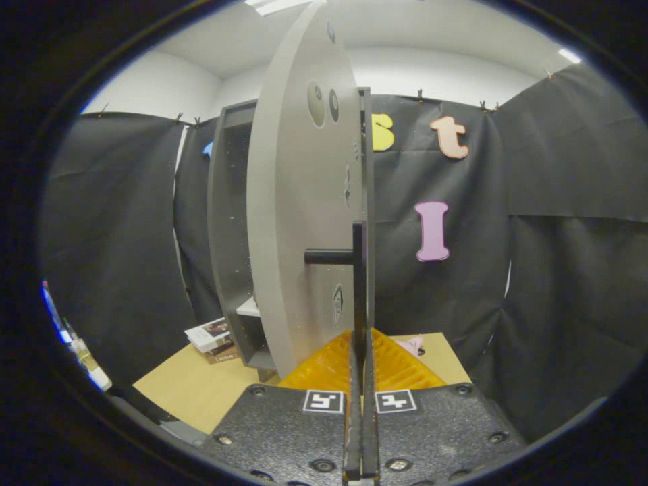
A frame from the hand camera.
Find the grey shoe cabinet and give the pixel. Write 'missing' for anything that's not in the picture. (229, 216)
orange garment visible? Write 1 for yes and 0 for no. 0
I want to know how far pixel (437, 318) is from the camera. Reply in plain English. Roughly 98.0 cm from the viewpoint.
